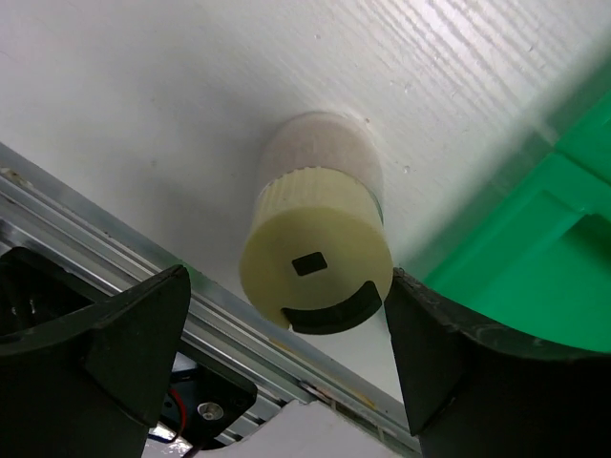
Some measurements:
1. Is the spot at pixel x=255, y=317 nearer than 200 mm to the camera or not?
no
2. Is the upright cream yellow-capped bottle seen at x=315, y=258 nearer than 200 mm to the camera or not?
yes
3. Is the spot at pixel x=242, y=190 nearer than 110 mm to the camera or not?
no
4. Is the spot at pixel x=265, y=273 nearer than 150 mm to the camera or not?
yes
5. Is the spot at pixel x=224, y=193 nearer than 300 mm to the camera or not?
yes
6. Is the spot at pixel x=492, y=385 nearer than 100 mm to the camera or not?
yes
